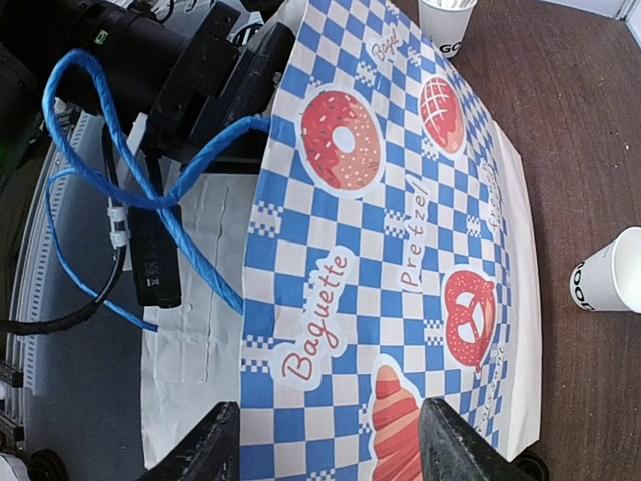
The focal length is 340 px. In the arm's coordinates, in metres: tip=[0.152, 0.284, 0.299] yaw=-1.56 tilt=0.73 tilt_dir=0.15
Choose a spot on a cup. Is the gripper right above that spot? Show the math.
Cup: at (606, 281)
Spot straight below the gripper: (360, 363)
Error right in the image: about 0.258 m
Error up in the image: about 0.059 m
Image right, in the arm's axes = (cos(yaw), sin(yaw)) = (cos(-1.56), sin(-1.56)) = (0.011, -1.000)
Image up, in the arm's axes = (-sin(yaw), cos(yaw)) = (1.000, 0.011)
Move = error right * image right + error up * image up = 0.258 * (0.011, -1.000) + 0.059 * (1.000, 0.011) = (0.062, -0.257) m
Goal = tip + move = (0.152, 0.284) + (0.062, -0.257) = (0.214, 0.027) m
Distance to move = sqrt(0.062^2 + (-0.257)^2) = 0.264 m
Lined up (within 0.02 m)? 0.264 >= 0.02, so no
